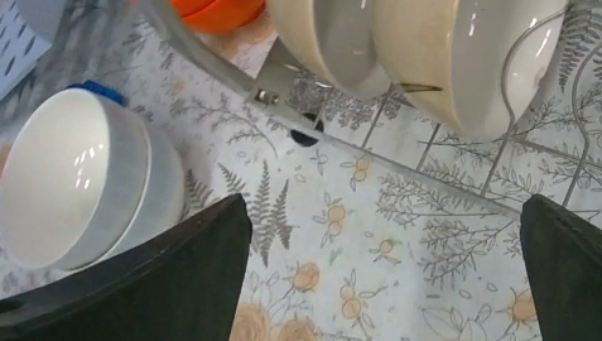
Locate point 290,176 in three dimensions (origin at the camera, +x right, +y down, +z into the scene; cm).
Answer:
(-0.6, 0.4, 38.8)

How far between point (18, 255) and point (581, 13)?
1.262 feet

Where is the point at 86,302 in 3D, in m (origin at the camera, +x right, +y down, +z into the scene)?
(-0.030, 0.019, 0.084)

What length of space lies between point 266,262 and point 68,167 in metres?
0.164

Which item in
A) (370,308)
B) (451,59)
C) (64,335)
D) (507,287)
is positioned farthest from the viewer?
(370,308)

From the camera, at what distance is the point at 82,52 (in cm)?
58.8

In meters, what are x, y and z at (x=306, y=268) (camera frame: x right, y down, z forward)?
(0.005, 0.062, 0.358)

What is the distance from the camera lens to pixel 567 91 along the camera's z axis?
0.296 meters

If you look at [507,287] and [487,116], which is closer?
[487,116]

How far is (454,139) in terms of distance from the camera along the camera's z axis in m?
0.326

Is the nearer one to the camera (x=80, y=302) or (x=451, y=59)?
(x=80, y=302)

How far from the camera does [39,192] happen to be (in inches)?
16.46

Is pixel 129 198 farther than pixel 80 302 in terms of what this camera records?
Yes

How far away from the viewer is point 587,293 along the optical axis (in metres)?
0.094

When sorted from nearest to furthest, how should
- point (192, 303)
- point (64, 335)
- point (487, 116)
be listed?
point (64, 335) < point (192, 303) < point (487, 116)

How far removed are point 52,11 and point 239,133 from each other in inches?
6.91

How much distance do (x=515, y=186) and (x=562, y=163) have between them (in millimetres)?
29

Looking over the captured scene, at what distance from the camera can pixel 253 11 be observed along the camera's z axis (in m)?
0.434

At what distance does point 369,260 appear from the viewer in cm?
33.4

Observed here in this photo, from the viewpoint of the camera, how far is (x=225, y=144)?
1.421 feet

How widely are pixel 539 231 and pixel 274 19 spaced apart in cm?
18.9

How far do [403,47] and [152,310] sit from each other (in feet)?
0.514

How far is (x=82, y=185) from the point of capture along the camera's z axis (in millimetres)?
429
